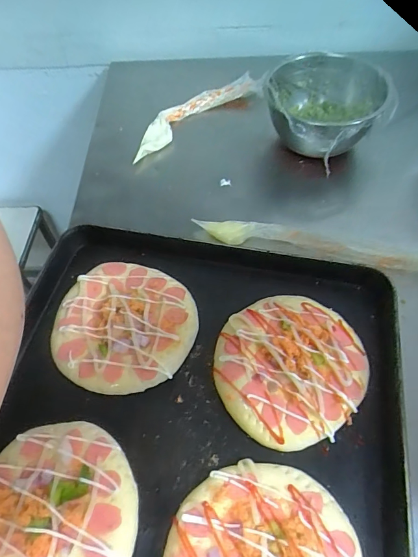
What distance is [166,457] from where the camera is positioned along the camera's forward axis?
36.8 cm

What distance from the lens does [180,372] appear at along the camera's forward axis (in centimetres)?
41.0

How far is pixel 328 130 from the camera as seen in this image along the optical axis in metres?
0.528

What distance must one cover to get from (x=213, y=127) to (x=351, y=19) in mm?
350

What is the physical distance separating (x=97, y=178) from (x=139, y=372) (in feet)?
1.105

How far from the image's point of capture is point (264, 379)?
37.9 centimetres

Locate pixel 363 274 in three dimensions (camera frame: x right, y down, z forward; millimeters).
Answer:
(179, -4, 451)

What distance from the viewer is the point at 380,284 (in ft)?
1.471

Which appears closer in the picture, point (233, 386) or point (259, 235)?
point (233, 386)

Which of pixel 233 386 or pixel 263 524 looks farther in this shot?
pixel 233 386

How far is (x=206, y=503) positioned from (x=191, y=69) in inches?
29.87

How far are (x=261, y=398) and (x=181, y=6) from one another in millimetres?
564

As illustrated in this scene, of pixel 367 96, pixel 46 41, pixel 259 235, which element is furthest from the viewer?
pixel 46 41

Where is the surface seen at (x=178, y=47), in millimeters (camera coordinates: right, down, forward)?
(-57, -437, 737)

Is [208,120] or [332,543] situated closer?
[332,543]

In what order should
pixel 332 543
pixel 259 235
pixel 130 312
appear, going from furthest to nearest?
1. pixel 259 235
2. pixel 130 312
3. pixel 332 543

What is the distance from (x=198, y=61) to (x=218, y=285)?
534 millimetres

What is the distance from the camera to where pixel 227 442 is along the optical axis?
37.2 cm

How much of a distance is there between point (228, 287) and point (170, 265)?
79 millimetres

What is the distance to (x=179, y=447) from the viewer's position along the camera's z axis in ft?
1.219

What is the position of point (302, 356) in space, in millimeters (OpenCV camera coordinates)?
(93, 77, 387)

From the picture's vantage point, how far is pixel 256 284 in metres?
0.491

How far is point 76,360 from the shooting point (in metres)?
0.397
